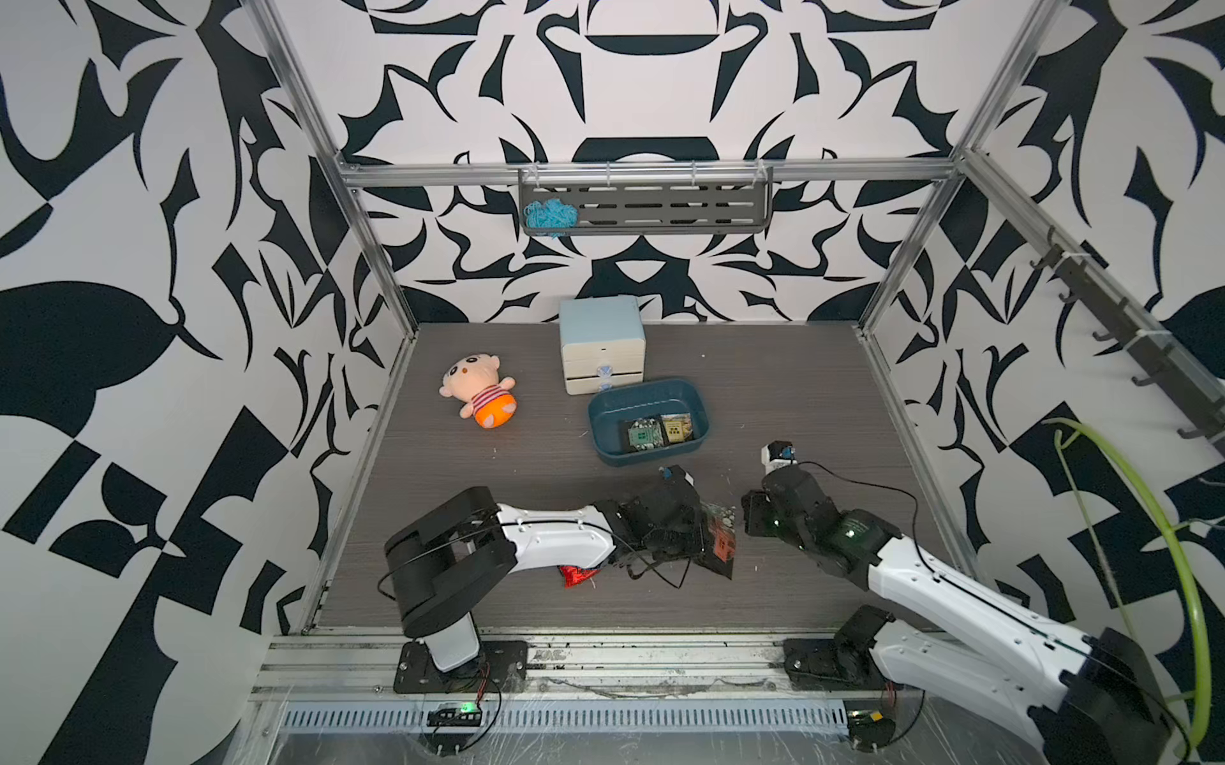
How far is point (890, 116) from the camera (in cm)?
88.0
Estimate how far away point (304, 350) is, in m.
0.864
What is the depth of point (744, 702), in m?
0.726
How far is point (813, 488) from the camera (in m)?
0.628
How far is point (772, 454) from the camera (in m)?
0.759
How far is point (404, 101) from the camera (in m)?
0.852
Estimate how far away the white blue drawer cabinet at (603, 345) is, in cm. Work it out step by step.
Edges: (599, 298), (607, 392)
Physical span ≈ 20.5 cm
Span in the image = √((607 - 599)² + (392 - 298)²) = 94 px
Focal length ≈ 480 px
Distance = focal length × physical span / span in the image = 480 × 20.5 / 94 = 104.7 cm
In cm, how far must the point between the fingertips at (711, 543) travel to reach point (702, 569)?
5.7
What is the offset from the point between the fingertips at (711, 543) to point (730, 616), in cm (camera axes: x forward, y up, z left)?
-2.7, -11.2, -2.8
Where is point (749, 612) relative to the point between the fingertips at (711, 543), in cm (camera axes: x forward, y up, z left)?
-1.9, -10.9, -6.2
